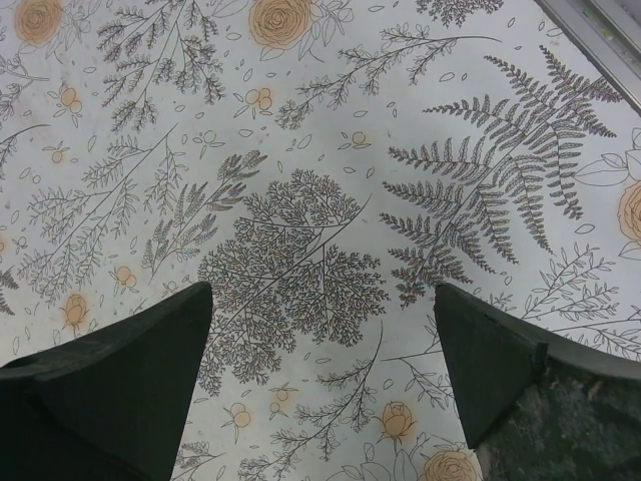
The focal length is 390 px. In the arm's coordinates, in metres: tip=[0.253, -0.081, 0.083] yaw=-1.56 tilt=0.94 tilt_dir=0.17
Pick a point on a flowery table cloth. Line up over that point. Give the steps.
Flowery table cloth: pixel (324, 159)
Going straight down, the gripper lands at: (352, 284)
Error right in the picture ≈ -0.017 m
Error up in the picture ≈ 0.073 m
Picture right, in the arm's axes = (cos(yaw), sin(yaw)) = (cos(-1.56), sin(-1.56)) = (0.011, -1.000)
Picture up, in the arm's axes = (-sin(yaw), cos(yaw)) = (1.000, 0.011)
Move = error right * picture right + error up * picture up = -0.017 * (0.011, -1.000) + 0.073 * (1.000, 0.011) = (0.073, 0.018) m
New position = tip + move = (0.253, -0.081) + (0.073, 0.018) = (0.326, -0.063) m
Length of the move = sqrt(0.073^2 + 0.018^2) = 0.075 m
Lined up already (within 0.02 m)? 0.075 >= 0.02, so no
